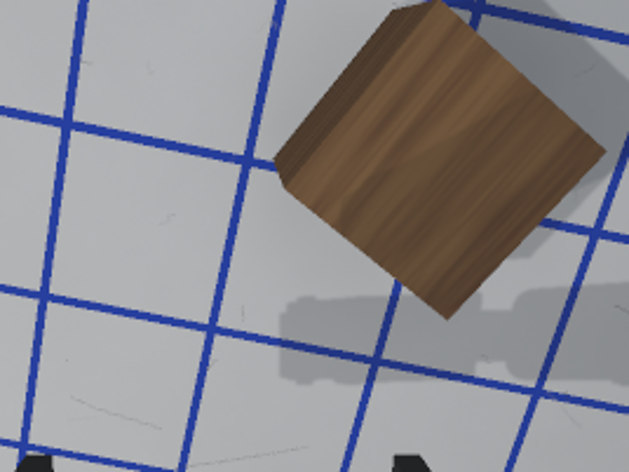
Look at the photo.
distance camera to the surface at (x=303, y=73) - 24.1 cm
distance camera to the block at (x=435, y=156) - 19.5 cm
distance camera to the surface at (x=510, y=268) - 26.2 cm
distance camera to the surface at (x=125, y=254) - 24.8 cm
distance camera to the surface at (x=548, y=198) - 20.1 cm
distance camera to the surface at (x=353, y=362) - 26.4 cm
